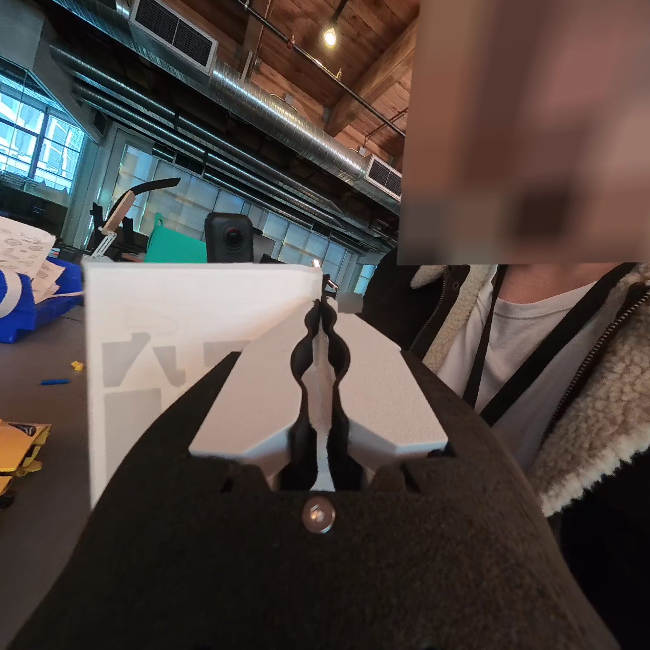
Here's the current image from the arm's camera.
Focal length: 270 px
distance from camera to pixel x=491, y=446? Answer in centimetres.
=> Roughly 7 centimetres.
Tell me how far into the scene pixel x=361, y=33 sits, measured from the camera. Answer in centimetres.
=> 269 centimetres.
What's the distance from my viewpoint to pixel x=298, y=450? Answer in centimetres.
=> I'd say 7 centimetres.
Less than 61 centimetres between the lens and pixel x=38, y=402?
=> Yes.
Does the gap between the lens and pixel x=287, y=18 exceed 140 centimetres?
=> Yes.
